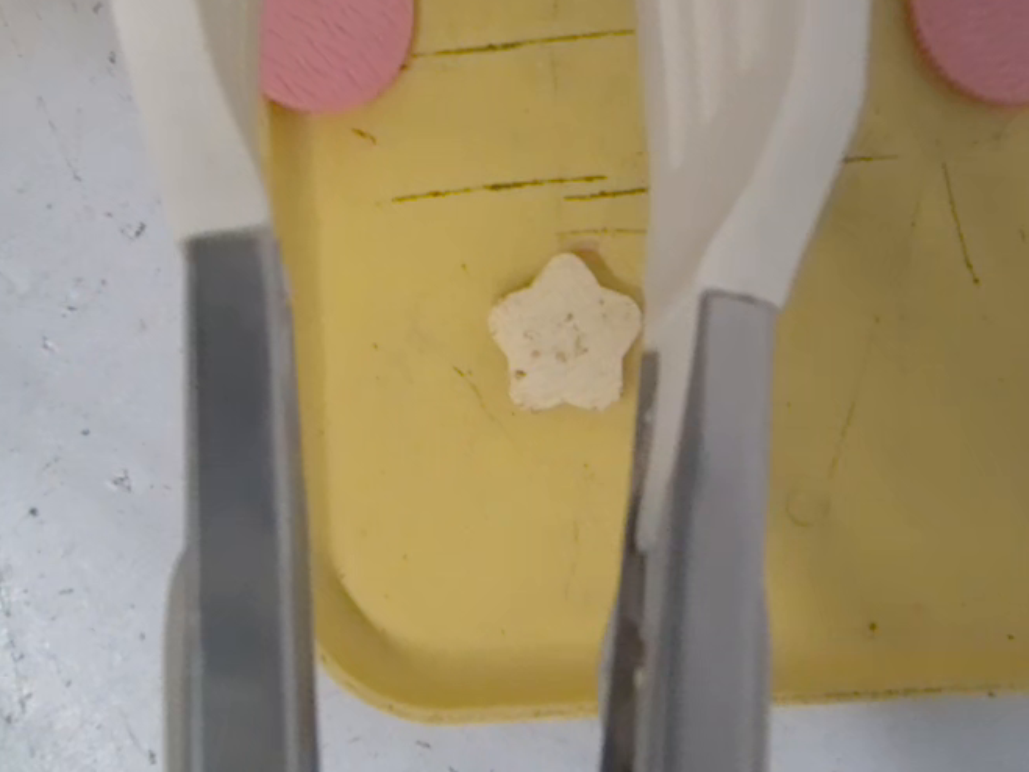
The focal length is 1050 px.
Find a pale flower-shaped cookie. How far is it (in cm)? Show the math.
Pixel: (567, 330)
Edge pixels: (511, 398), (617, 292)
Apparent span = sqrt((617 - 511)^2 + (398 - 292)^2) = 150 px
Physical span: about 3.0 cm
Distance = focal length * physical span / apparent span = 1050 * 3.0 / 150 = 21.0 cm
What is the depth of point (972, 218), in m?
0.221
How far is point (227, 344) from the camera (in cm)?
7.2
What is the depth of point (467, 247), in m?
0.220
